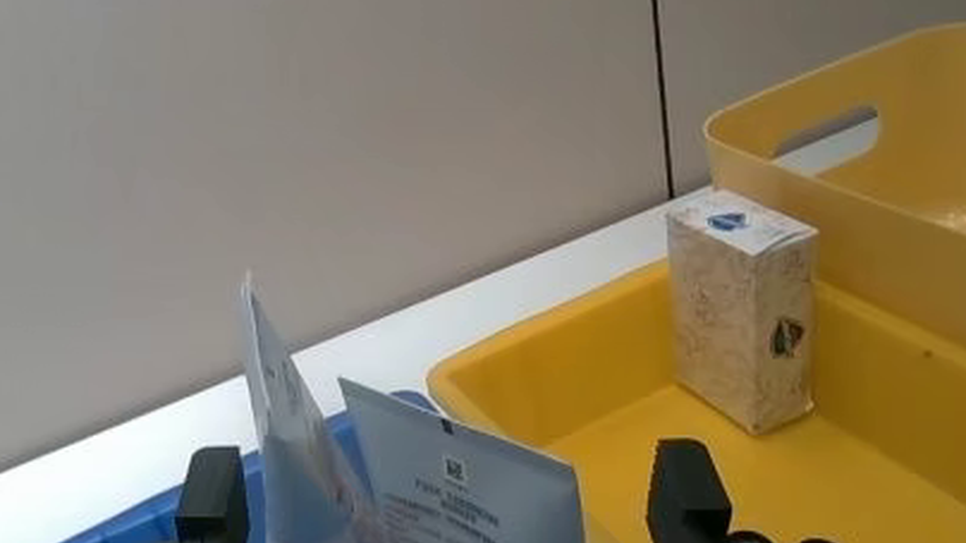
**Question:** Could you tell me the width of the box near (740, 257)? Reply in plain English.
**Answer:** That'd be about 6.3 cm.

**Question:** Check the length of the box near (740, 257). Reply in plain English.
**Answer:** 10.8 cm.

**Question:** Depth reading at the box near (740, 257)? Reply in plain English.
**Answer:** Roughly 40.4 cm from the viewpoint.

